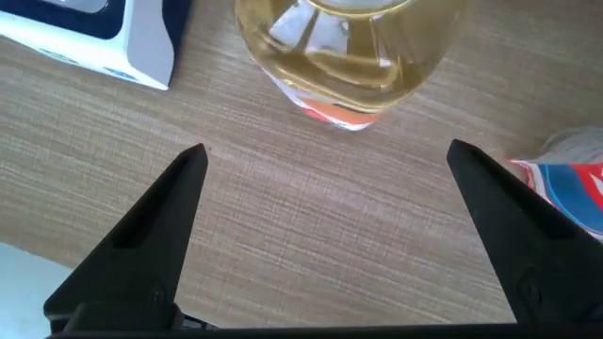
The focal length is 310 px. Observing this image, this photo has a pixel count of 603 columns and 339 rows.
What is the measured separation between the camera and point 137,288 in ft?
0.229

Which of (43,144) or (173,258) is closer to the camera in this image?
(173,258)

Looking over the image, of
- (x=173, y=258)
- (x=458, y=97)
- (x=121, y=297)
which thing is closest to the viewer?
(x=121, y=297)

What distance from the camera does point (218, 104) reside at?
0.736 ft

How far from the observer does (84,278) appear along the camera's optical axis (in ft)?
0.217

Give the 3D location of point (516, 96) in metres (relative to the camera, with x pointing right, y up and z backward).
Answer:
(0.145, 0.048, -0.206)

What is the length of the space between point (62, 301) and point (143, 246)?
18mm

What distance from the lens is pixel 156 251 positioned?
3.19 inches

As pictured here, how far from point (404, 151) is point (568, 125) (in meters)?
0.108

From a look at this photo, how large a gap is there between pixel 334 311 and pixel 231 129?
0.503ft

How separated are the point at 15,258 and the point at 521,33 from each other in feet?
1.365

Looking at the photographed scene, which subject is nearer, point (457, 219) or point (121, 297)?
point (121, 297)

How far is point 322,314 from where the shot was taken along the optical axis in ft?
0.746

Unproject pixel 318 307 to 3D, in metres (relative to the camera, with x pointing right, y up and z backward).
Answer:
(0.013, -0.103, -0.227)

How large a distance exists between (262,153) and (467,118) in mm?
144

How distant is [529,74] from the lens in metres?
0.205

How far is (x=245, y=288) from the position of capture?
0.760 feet

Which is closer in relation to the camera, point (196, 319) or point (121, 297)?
point (121, 297)

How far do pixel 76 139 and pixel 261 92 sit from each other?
0.491ft

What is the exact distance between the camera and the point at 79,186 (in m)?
0.239

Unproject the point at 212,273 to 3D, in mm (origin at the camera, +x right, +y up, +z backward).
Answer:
(-67, -80, -233)

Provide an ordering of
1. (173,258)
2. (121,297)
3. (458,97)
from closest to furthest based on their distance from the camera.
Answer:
(121,297)
(173,258)
(458,97)

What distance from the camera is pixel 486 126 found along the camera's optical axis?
20.9 cm
